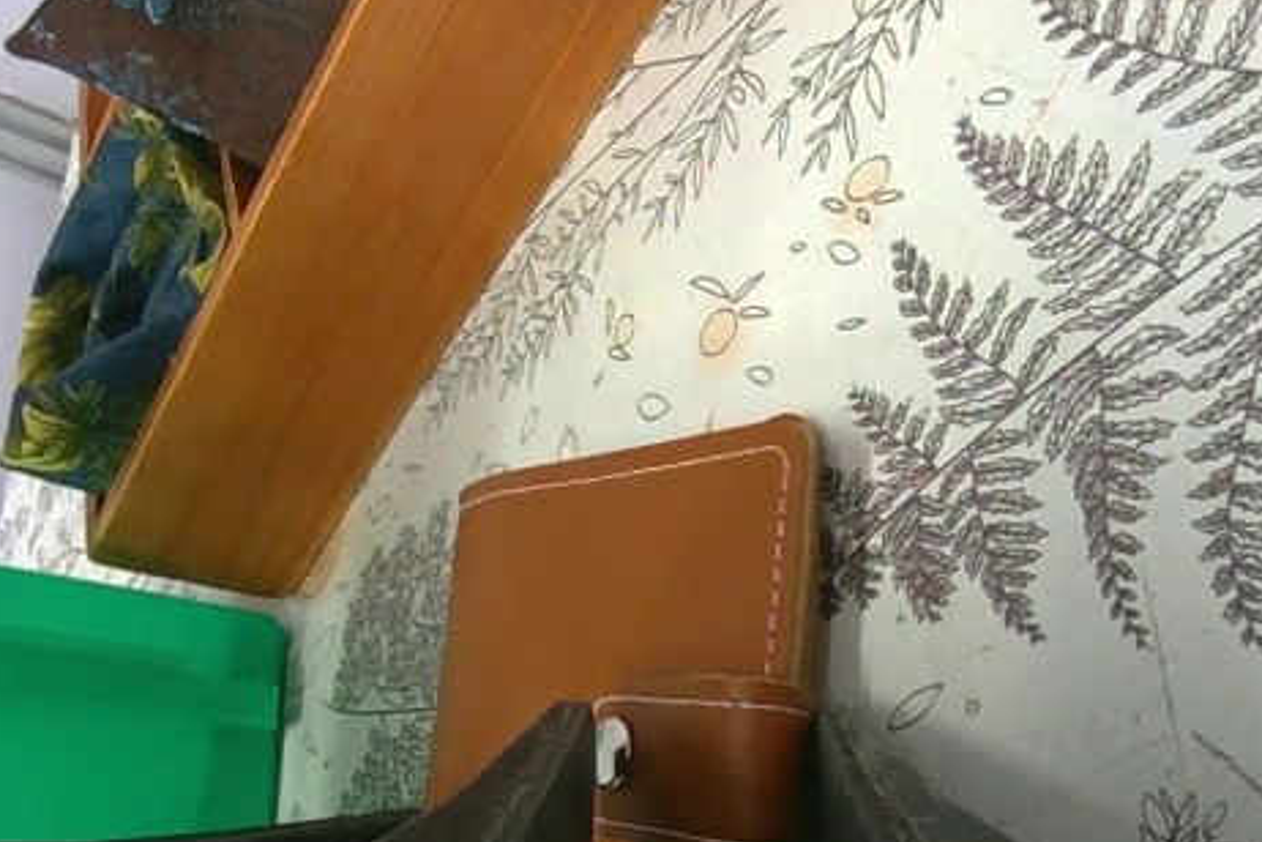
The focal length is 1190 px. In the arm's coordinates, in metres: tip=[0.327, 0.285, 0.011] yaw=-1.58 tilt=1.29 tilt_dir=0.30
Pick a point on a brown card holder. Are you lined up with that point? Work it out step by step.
Brown card holder: pixel (637, 556)
Spot straight below the gripper: (704, 735)
Error right in the picture ~ -0.013 m
Error up in the picture ~ 0.027 m
Picture right, in the arm's axes = (cos(yaw), sin(yaw)) = (cos(-1.58), sin(-1.58)) = (-0.009, -1.000)
Picture up, in the arm's axes = (-sin(yaw), cos(yaw)) = (1.000, -0.009)
Move = error right * picture right + error up * picture up = -0.013 * (-0.009, -1.000) + 0.027 * (1.000, -0.009) = (0.027, 0.013) m
Goal = tip + move = (0.327, 0.285) + (0.027, 0.013) = (0.354, 0.298) m
Distance to move = sqrt(0.027**2 + 0.013**2) = 0.030 m
Lined up (within 0.02 m)? 0.030 >= 0.02, so no
